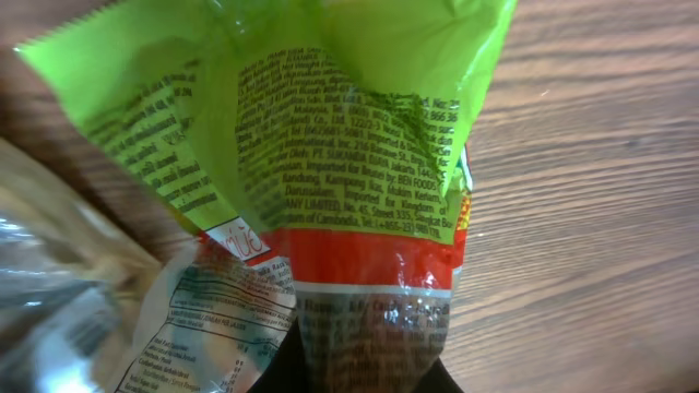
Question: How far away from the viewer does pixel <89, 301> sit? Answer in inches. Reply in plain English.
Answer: The distance from the camera to pixel <89, 301> is 5.2 in.

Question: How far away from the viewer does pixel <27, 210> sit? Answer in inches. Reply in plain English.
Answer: The distance from the camera to pixel <27, 210> is 4.4 in.

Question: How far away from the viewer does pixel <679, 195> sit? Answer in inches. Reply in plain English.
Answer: The distance from the camera to pixel <679, 195> is 7.3 in.

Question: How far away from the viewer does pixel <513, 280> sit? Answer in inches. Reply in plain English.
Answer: The distance from the camera to pixel <513, 280> is 8.0 in.

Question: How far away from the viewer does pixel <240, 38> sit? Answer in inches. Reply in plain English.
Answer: The distance from the camera to pixel <240, 38> is 4.3 in.

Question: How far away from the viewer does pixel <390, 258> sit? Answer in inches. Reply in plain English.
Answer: The distance from the camera to pixel <390, 258> is 2.7 in.

